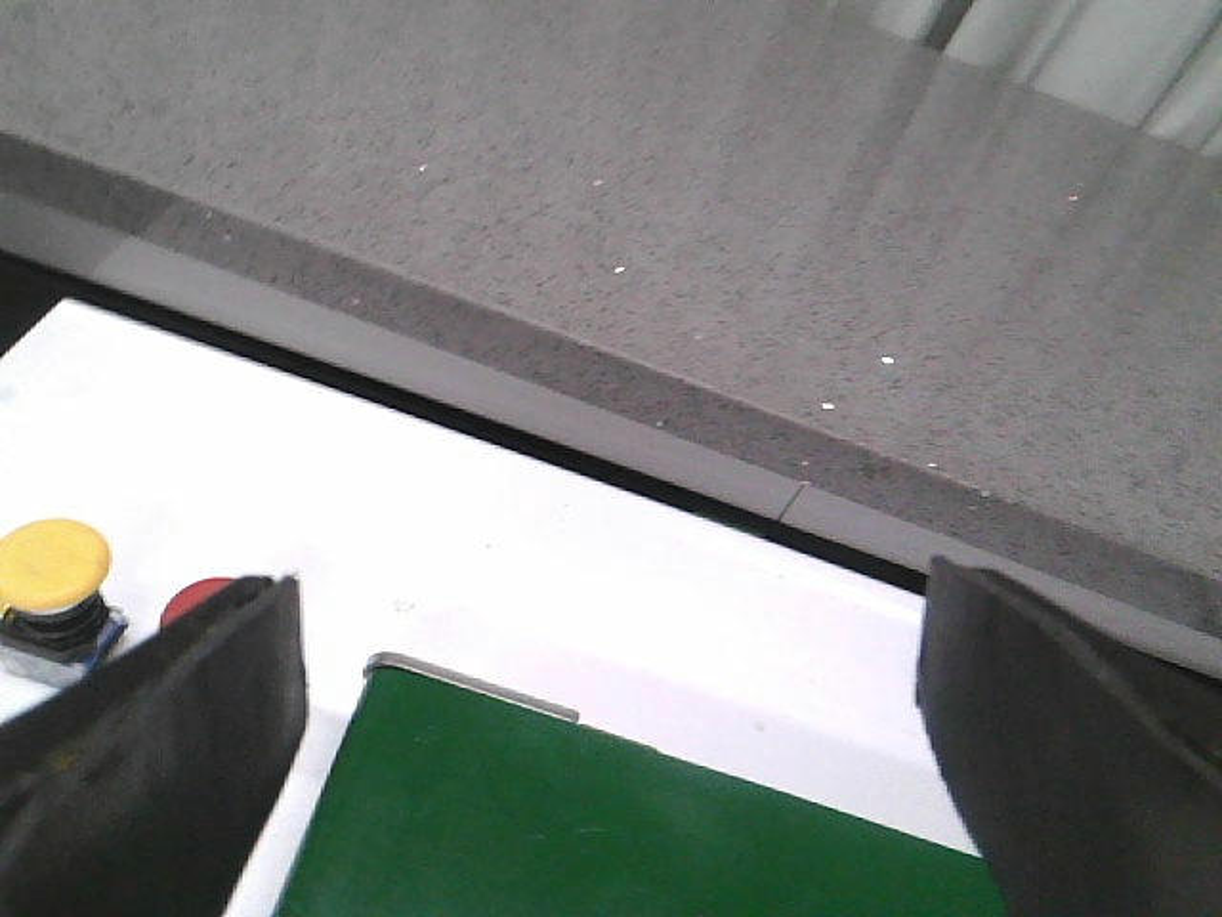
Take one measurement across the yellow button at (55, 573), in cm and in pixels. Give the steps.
Actual size: about 3.4 cm
Edge pixels: (55, 520), (55, 610)
Apparent size = 610 - 520 = 90 px
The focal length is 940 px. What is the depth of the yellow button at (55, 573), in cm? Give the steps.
Depth = focal length * actual size / apparent size = 940 * 3.4 / 90 = 35.5 cm
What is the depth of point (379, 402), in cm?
53.3
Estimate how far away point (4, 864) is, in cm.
6.1
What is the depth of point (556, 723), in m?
0.357
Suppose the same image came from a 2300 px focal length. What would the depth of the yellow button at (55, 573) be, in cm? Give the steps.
Depth = focal length * actual size / apparent size = 2300 * 3.4 / 90 = 86.9 cm
